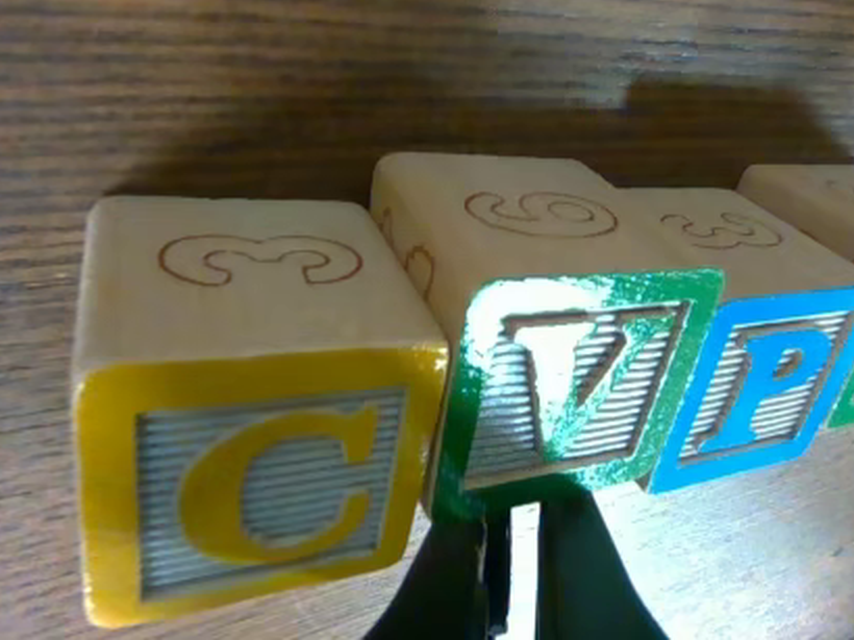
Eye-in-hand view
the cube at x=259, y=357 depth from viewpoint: 5.4 cm.
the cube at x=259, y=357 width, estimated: 2.9 cm.
